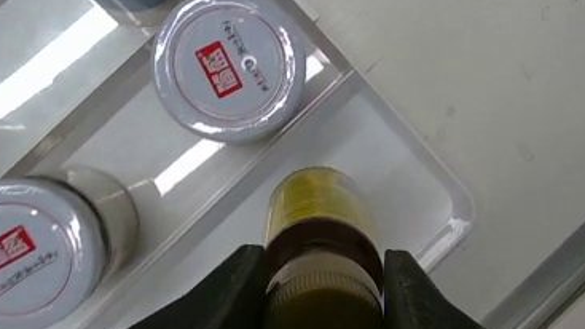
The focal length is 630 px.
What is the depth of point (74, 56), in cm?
33.0
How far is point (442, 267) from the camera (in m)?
0.371
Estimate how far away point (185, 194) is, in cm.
34.3
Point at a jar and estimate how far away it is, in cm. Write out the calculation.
Pixel: (230, 67)
Opposite edges: (153, 66), (305, 66)
Apparent size = 305 - 153 = 152 px
Actual size: about 6.0 cm
Depth = focal length * actual size / apparent size = 630 * 6.0 / 152 = 24.9 cm
